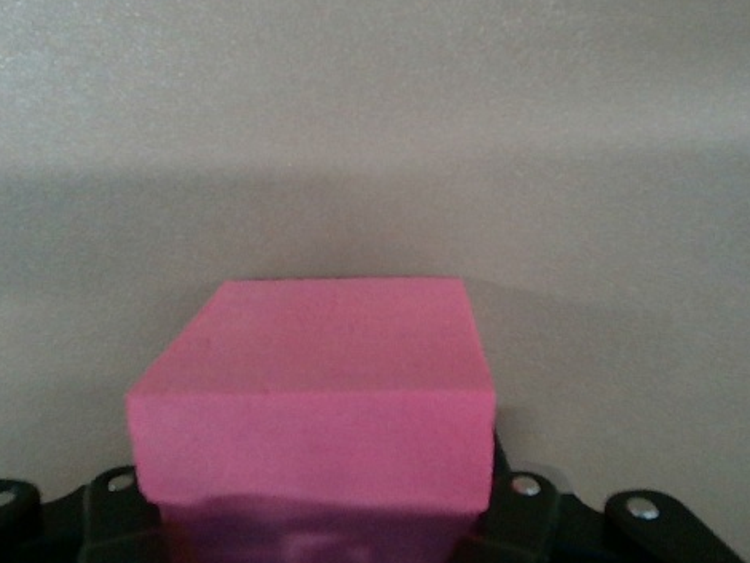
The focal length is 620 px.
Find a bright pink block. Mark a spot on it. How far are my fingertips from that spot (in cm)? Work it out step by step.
Where the fingertips would meet: at (342, 444), depth ≈ 16.4 cm
Bright pink block: at (339, 394), depth ≈ 9.7 cm
Ahead = object depth - fingertip depth = 9.7 - 16.4 = -6.7 cm
Right of the fingertips ≈ 0.4 cm
Down from the fingertips ≈ -3.4 cm
Distance = √(ahead² + right² + down²) = √((-6.7)² + 0.4² + (-3.4)²) = 7.5 cm
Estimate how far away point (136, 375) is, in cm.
16.3
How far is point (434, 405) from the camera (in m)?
0.097
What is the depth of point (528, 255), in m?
0.155
